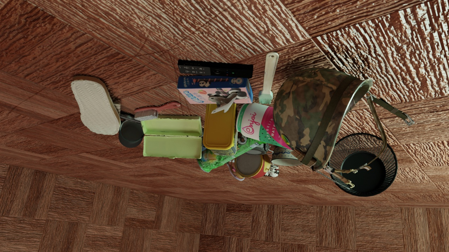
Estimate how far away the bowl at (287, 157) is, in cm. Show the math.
Edges: (271, 159), (302, 163)
True span across the line of sight ~ 11.1 cm
Apparent span = sqrt((302 - 271)**2 + (163 - 159)**2) = 31 px
Focal length ~ 320 px
Depth = focal length * true span / apparent span = 320 * 11.1 / 31 = 114.6 cm
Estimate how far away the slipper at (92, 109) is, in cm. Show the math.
Edges: (87, 75), (105, 135)
True span across the line of sight ~ 16.6 cm
Apparent span = sqrt((105 - 87)**2 + (135 - 75)**2) = 63 px
Depth = focal length * true span / apparent span = 320 * 16.6 / 63 = 84.3 cm
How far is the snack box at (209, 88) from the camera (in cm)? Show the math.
Edges: (178, 89), (252, 90)
True span across the line of sight ~ 16.6 cm
Apparent span = sqrt((252 - 178)**2 + (90 - 89)**2) = 74 px
Depth = focal length * true span / apparent span = 320 * 16.6 / 74 = 71.8 cm
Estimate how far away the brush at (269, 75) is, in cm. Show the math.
Edges: (272, 52), (264, 104)
True span across the line of sight ~ 11.2 cm
Apparent span = sqrt((272 - 264)**2 + (104 - 52)**2) = 53 px
Depth = focal length * true span / apparent span = 320 * 11.2 / 53 = 67.6 cm
